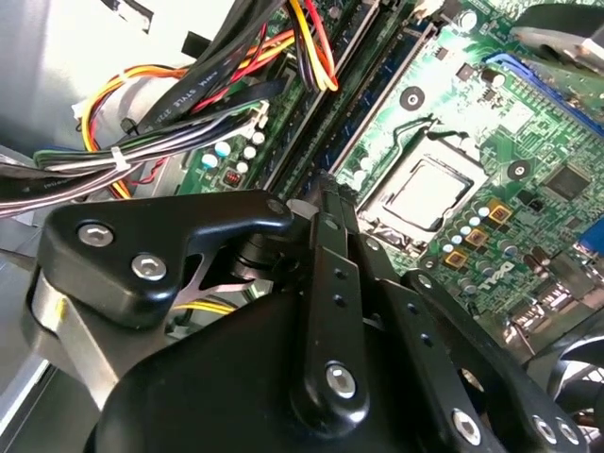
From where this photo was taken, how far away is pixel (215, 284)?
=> 11.1 centimeters.
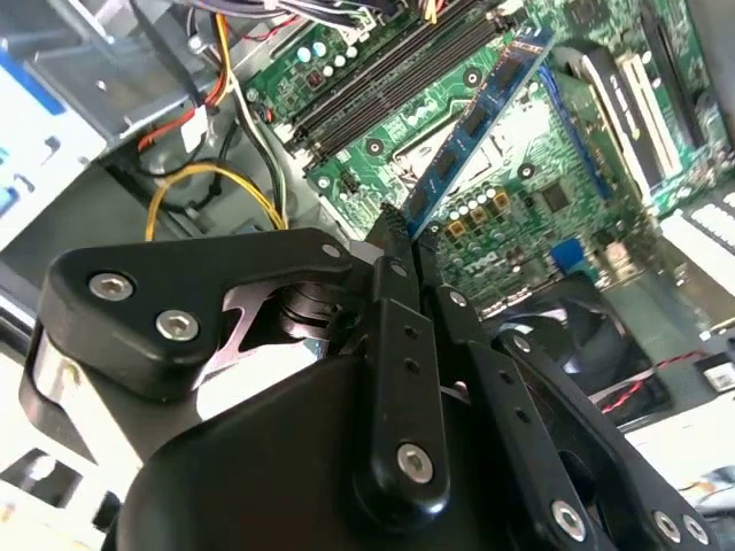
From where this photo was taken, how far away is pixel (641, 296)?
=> 29.2 centimeters.
